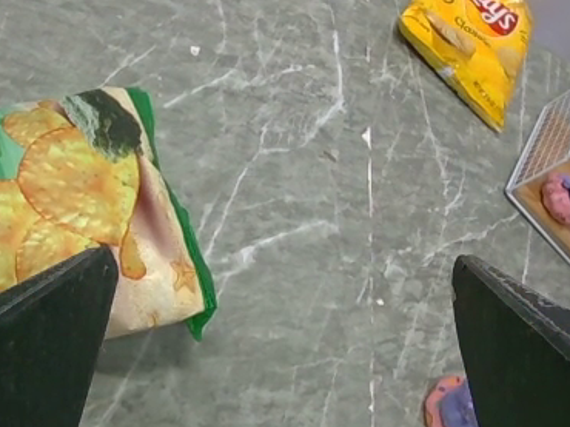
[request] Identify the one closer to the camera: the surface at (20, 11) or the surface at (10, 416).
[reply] The surface at (10, 416).
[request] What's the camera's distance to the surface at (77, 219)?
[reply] About 29.8 centimetres.
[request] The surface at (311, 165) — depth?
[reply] About 51.5 centimetres.
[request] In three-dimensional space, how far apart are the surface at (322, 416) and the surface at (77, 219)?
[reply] About 22.5 centimetres.
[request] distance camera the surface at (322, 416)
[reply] About 42.2 centimetres.
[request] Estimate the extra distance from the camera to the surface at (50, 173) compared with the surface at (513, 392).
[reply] About 19.8 centimetres.
